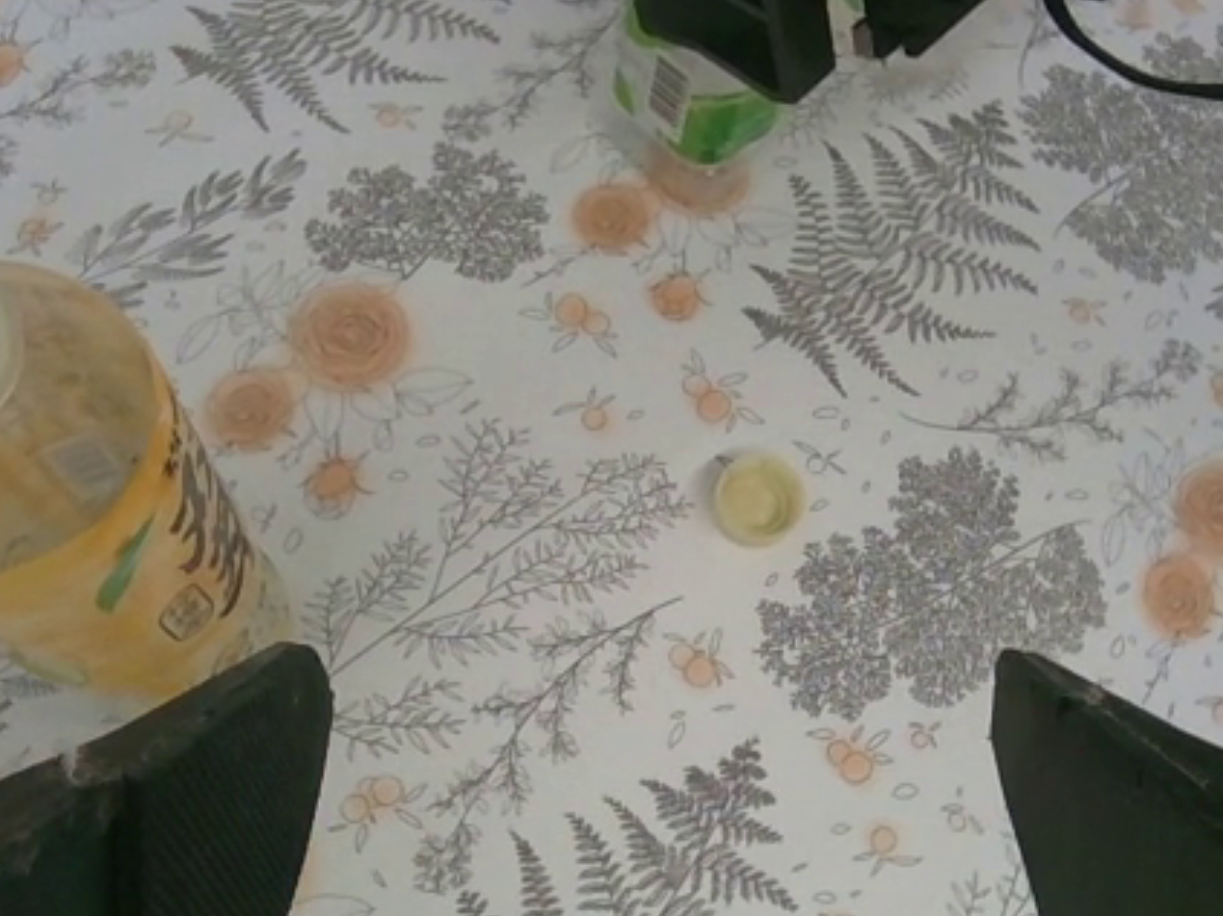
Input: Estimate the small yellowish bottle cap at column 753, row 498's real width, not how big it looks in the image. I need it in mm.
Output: about 32 mm
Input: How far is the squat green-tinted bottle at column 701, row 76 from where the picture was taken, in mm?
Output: about 366 mm
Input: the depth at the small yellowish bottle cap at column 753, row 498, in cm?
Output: about 39.0 cm
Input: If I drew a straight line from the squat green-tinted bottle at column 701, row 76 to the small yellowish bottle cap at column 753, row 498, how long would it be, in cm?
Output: about 14.0 cm
